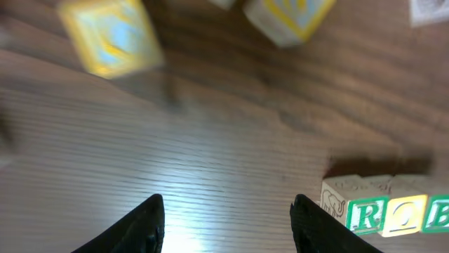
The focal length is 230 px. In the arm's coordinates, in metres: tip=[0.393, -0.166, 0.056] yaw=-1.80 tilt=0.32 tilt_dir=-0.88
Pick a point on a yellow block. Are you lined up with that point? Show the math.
Yellow block: at (108, 24)
Going straight down, the gripper lands at: (206, 158)
Error right in the image ~ -0.047 m
Error up in the image ~ 0.075 m
Image right, in the arm's axes = (cos(yaw), sin(yaw)) = (cos(-1.80), sin(-1.80)) = (-0.227, -0.974)
Image up, in the arm's axes = (-sin(yaw), cos(yaw)) = (0.974, -0.227)
Move = error right * image right + error up * image up = -0.047 * (-0.227, -0.974) + 0.075 * (0.974, -0.227) = (0.084, 0.029) m
New position = tip + move = (0.393, -0.166) + (0.084, 0.029) = (0.477, -0.137) m
Distance to move = sqrt(0.084**2 + 0.029**2) = 0.089 m
Lined up (within 0.02 m)? 0.089 >= 0.02, so no
